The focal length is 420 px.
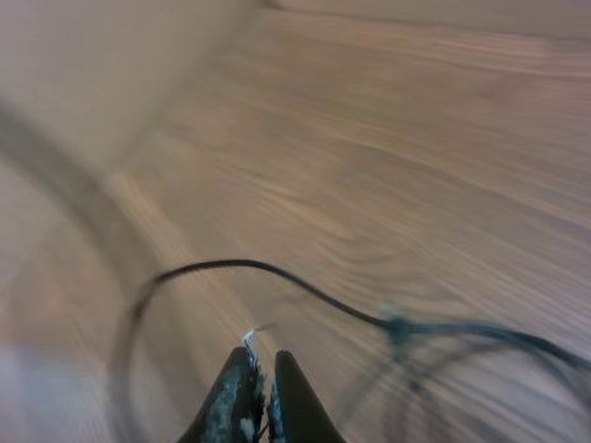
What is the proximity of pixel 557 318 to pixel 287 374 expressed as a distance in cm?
26.1

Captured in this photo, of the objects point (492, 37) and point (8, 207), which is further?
point (8, 207)

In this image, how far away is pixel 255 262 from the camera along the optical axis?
428 mm

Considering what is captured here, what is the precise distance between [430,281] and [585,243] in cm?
10.4

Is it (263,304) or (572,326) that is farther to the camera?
(263,304)

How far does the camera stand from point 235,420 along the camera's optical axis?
63mm

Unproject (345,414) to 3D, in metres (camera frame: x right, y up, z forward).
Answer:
(0.036, -0.141, 0.307)

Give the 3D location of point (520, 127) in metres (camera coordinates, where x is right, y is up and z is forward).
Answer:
(0.191, 0.081, 0.362)

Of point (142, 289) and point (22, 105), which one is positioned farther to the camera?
point (22, 105)

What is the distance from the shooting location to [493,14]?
1.368 feet

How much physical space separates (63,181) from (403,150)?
54.9 cm

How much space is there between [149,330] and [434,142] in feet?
1.166

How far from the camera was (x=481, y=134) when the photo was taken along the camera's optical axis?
377mm

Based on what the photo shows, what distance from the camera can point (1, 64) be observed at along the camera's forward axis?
54.6 centimetres

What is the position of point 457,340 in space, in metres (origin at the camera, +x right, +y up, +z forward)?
(0.113, -0.083, 0.297)

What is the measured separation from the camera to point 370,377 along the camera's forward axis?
1.024ft

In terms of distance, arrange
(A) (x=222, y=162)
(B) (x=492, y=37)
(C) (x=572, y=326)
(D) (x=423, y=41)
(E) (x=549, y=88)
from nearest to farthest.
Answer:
1. (C) (x=572, y=326)
2. (E) (x=549, y=88)
3. (B) (x=492, y=37)
4. (D) (x=423, y=41)
5. (A) (x=222, y=162)

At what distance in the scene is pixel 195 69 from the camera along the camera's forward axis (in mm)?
720

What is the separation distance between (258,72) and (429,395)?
0.508 meters

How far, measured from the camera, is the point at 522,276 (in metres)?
0.299

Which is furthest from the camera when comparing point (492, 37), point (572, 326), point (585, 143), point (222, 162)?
point (222, 162)

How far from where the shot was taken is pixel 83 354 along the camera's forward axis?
48.6 centimetres

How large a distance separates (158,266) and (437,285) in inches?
12.93
